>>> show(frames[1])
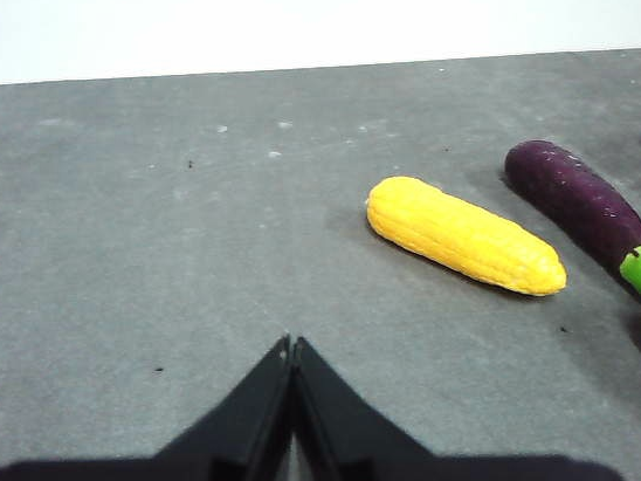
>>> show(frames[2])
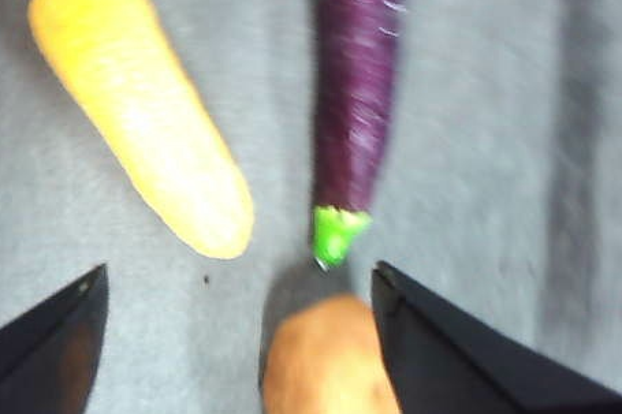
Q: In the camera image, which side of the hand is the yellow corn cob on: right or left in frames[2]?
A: left
